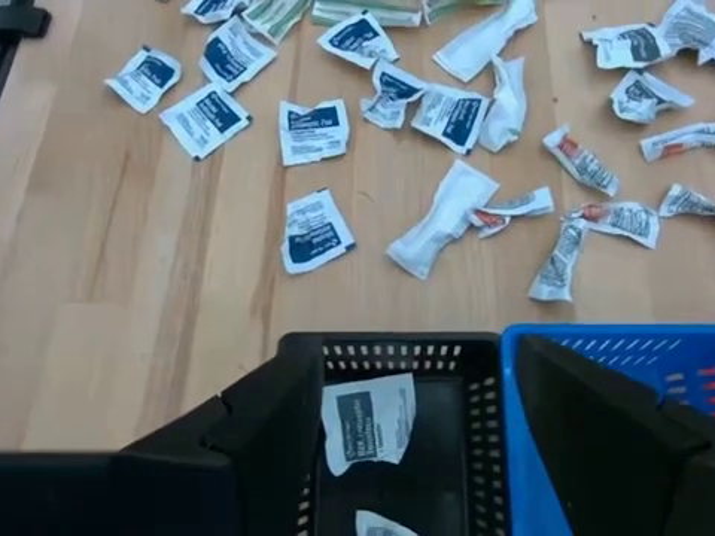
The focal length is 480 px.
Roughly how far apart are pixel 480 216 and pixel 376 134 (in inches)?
3.75

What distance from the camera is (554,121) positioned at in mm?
334

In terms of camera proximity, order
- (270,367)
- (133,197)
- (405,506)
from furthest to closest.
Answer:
(133,197) > (405,506) > (270,367)

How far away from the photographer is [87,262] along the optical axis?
32.3 cm

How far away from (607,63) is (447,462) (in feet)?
0.979

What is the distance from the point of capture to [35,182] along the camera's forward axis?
1.144 feet

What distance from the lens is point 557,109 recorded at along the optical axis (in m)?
0.337

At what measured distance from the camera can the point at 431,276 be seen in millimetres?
302

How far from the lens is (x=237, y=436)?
0.061 meters

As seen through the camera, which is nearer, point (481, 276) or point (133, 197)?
point (481, 276)

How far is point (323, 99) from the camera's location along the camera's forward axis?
1.162ft

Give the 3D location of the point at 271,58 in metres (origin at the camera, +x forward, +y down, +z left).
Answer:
(0.369, -0.160, 0.065)

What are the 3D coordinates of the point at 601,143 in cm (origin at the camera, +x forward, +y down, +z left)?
(32.5, -8.6, -16.8)

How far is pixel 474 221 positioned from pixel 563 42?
0.553 feet

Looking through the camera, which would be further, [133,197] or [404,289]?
[133,197]

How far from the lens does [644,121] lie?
325mm

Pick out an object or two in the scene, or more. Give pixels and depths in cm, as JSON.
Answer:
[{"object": "black bin", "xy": [413, 390], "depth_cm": 27.1}]

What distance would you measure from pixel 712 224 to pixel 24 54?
1.718 ft
